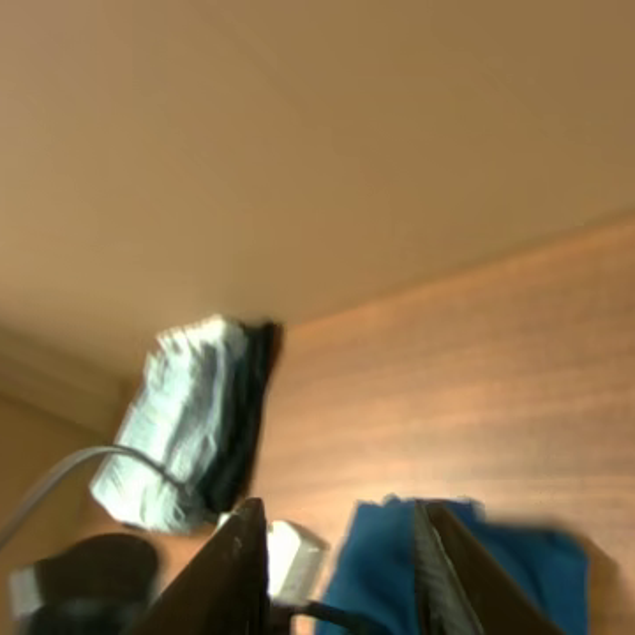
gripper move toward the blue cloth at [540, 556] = 5.2 inches to the right, 10.0 inches down and 8.9 inches forward
